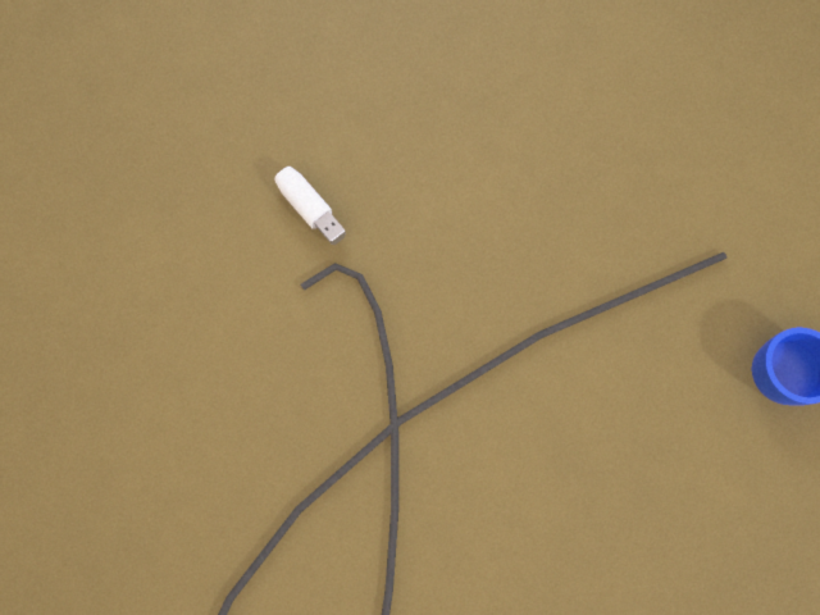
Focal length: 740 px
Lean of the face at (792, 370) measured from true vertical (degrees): 90
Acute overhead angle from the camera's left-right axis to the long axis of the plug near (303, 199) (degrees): 50
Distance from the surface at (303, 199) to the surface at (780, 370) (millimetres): 216
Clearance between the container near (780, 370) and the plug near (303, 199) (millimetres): 182
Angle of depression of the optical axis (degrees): 75
